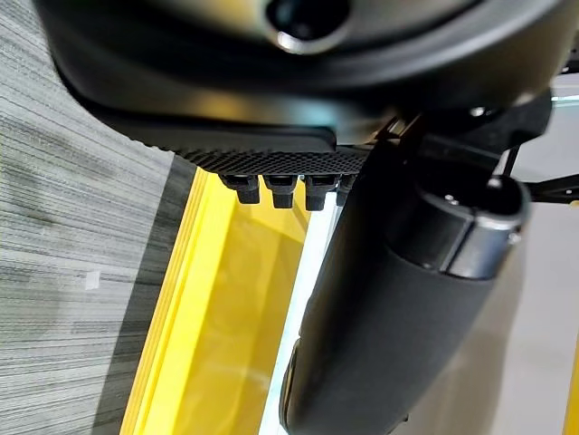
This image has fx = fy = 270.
Q: Judging by depth only, is the surface at [59, 413] nearer to the viewer than the surface at [4, 38]? (Y/N)
A: N.
Q: Which one is less deep in the scene, the surface at [329, 164] or the surface at [135, 263]?
A: The surface at [329, 164].
Q: Tell me the distance from the camera to the surface at [16, 410].
A: 0.542 meters.
Q: If I'm looking through this camera, how far away is the surface at [309, 337]?
A: 0.097 meters.
Q: is the surface at [413, 383] closer than 0.2 meters to the camera
(Y/N)
A: Y.
